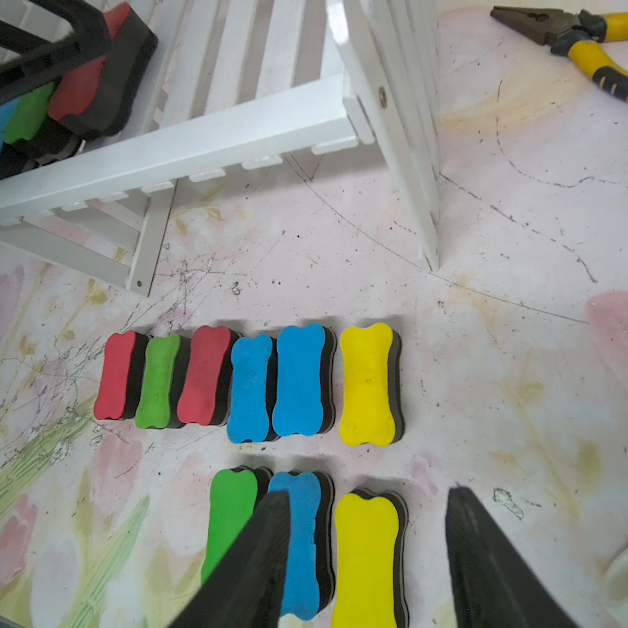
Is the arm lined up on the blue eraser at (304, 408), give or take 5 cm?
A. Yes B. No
B

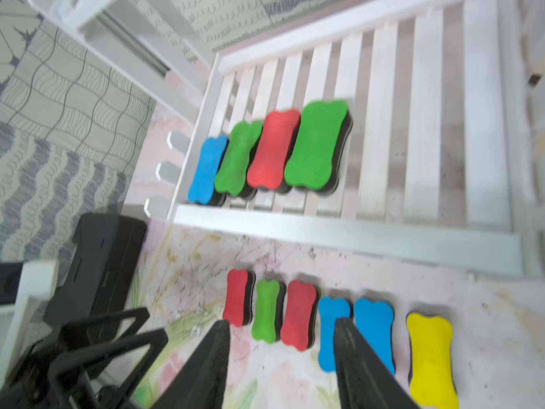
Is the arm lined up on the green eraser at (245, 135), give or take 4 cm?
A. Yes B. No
B

